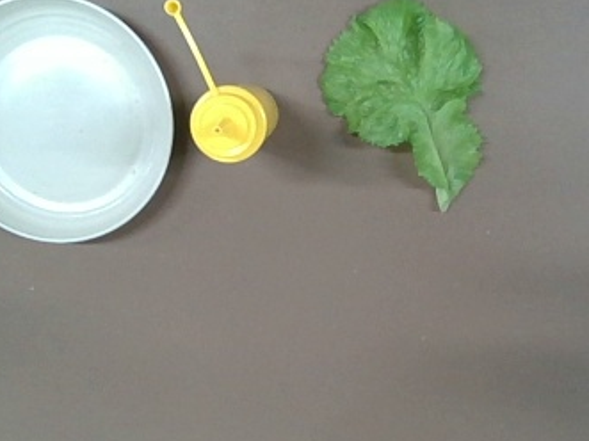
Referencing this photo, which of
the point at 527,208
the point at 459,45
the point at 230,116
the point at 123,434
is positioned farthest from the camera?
the point at 123,434

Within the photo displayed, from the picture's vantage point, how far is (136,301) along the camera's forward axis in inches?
23.68

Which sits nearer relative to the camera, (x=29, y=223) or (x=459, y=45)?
(x=459, y=45)

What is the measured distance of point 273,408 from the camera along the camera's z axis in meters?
0.61

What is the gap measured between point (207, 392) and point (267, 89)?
270 mm

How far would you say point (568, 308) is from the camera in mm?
577

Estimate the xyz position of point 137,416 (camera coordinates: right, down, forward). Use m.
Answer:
(-0.141, 0.178, 0.622)

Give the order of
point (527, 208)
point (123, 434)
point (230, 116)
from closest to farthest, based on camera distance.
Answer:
point (230, 116) < point (527, 208) < point (123, 434)

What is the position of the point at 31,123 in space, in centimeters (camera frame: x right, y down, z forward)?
(-21.7, -8.0, 57.1)

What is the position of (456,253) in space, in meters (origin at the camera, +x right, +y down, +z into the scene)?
(0.136, 0.028, 0.574)

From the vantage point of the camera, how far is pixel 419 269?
579 mm

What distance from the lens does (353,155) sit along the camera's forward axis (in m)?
0.57

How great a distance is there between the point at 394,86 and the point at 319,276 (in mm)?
170

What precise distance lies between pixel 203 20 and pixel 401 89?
16.7 centimetres

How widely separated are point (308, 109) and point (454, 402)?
11.18 inches

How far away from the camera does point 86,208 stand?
1.899 ft

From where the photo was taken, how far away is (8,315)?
2.009 feet

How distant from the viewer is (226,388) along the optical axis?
0.61 meters

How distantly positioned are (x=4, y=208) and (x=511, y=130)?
0.42m

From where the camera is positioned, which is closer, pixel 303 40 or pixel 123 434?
pixel 303 40

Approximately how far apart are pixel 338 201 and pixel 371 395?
17.5cm

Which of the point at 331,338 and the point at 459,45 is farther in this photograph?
the point at 331,338

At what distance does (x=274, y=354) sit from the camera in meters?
0.60
